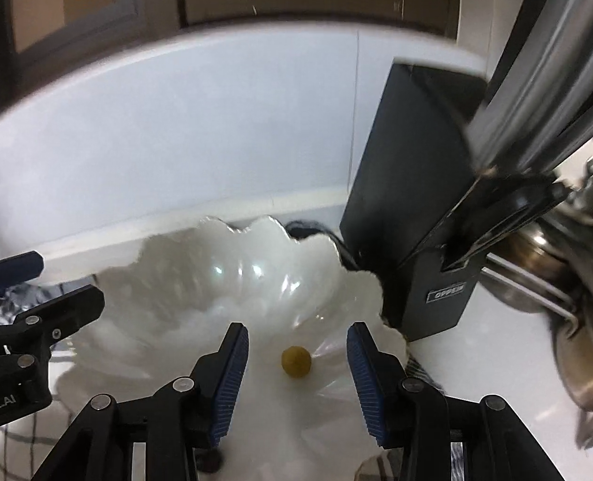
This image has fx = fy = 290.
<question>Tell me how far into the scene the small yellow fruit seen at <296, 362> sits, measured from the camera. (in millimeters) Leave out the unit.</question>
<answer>225</answer>
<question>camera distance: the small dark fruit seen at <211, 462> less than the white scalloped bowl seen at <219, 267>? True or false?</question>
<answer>true</answer>
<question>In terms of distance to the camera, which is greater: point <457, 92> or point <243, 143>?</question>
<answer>point <243, 143></answer>
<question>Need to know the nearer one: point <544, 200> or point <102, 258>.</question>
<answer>point <544, 200></answer>
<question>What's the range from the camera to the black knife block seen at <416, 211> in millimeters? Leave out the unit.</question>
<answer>175</answer>
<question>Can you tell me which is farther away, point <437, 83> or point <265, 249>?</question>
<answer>point <265, 249></answer>
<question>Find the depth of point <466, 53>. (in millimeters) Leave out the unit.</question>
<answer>256</answer>
